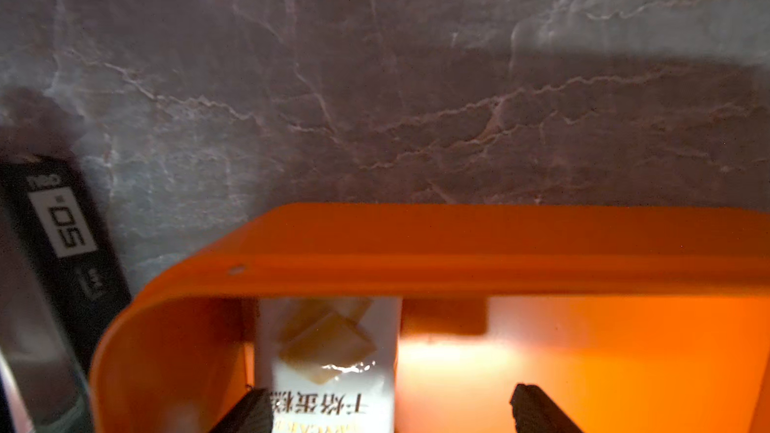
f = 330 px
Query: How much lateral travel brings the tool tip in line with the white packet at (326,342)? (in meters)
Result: left: 0.020 meters
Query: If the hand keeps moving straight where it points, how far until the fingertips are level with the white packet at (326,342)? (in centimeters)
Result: 1.0 centimeters
